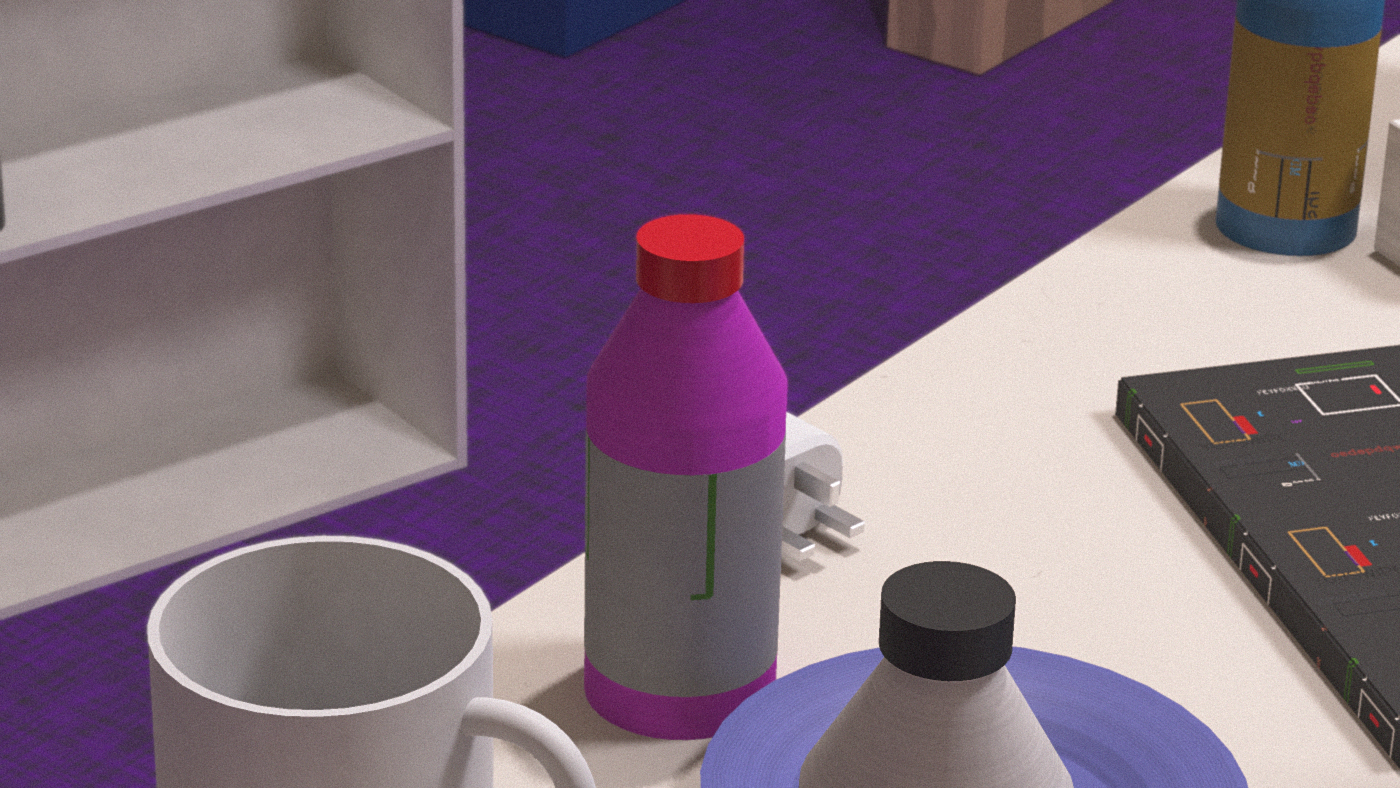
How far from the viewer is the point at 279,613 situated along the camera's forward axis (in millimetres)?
993

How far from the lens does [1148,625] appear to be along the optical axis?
111.2 centimetres

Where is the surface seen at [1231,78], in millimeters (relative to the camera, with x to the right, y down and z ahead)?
(197, -117, 1339)

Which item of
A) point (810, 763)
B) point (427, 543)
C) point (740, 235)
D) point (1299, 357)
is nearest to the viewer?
point (810, 763)

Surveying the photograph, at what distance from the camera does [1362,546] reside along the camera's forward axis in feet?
3.706

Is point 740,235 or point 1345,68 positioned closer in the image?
point 740,235

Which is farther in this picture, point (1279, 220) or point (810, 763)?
point (1279, 220)

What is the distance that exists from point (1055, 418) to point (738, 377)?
0.249 m

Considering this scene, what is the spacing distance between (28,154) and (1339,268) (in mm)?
1243

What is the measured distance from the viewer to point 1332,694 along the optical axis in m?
1.080

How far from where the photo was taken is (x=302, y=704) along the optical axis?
39.72 inches

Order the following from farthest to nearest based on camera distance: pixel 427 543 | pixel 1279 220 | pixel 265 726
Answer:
1. pixel 427 543
2. pixel 1279 220
3. pixel 265 726

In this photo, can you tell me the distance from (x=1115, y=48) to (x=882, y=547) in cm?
215.9

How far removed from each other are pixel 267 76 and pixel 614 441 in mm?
1527

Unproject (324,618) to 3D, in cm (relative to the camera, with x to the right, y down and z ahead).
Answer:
(-10.4, 6.2, 99.7)

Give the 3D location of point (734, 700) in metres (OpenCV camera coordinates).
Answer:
(0.010, 0.089, 1.049)

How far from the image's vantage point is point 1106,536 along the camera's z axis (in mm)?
1160

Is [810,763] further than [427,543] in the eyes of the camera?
No

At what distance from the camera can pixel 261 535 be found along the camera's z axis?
2460mm

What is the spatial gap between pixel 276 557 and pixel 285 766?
85mm

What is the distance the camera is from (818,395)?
2.657 metres

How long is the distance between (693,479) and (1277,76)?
398mm

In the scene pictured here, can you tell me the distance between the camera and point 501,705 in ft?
3.058
